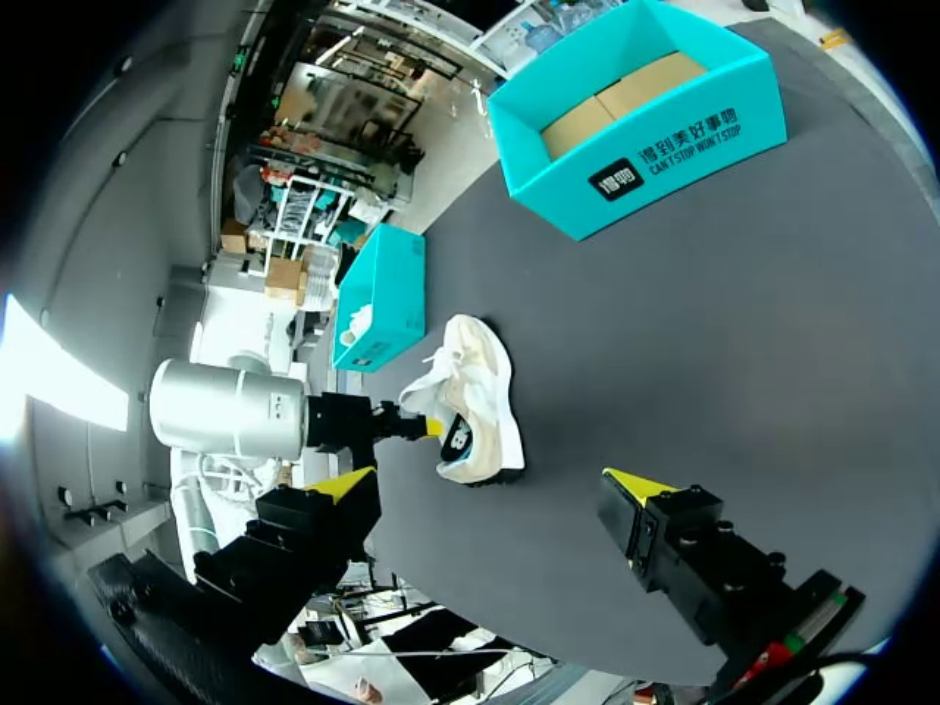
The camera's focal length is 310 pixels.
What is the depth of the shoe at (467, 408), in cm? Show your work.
True size ≈ 21.1 cm
Edges: (438, 349), (500, 472)
Apparent size = √((500 − 438)² + (472 − 349)²) = 138 px
Distance = focal length × true size ÷ apparent size = 310 × 21.1 ÷ 138 = 47.4 cm
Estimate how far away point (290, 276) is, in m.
2.432
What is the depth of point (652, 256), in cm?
32.8
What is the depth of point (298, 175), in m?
2.377
